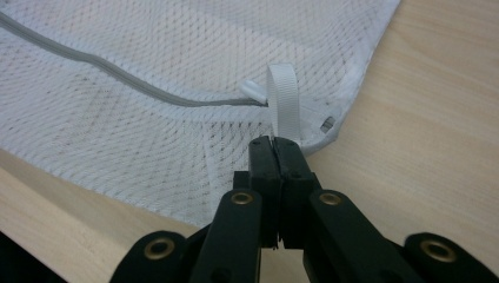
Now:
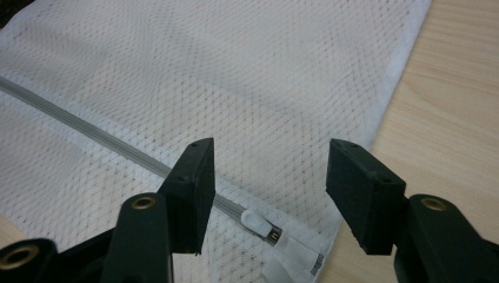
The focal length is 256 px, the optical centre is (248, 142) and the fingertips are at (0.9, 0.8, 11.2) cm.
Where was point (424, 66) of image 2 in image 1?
[417, 18]
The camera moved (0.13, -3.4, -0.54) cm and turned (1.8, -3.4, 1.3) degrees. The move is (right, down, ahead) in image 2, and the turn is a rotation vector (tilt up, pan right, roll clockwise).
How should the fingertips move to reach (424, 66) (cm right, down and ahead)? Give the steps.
Match in image 1: (417, 18)
Lens distortion: small
Corrected for the turn = (417, 18) rotated by (-1.8, 3.4, -1.3) degrees = (434, 19)
Disparity in y = 19 - 66 = -47 px
Pixels from centre = 19 - 142 = -123 px
Depth = (focal length * move down - pixels from centre * move ahead) / disparity = (256 * (-3.4) - (-123) * (-0.54)) / (-47) = (-870.4 - 66.42) / (-47) = -936.82 / (-47) = 19.9 cm
Right of the camera = (x - centre x) * depth / focal length = (424 - 248) * 19.9 / 256 = 13.7 cm
Down from the camera = (y - centre y) * depth / focal length = (66 - 142) * 19.9 / 256 = -5.9 cm
From the fingertips = (right, down, depth) - fingertips = (13.7, -5.9, 19.9) - (0.9, 0.8, 11.2) = (12.8, -6.7, 8.7) cm
Between the fingers? no
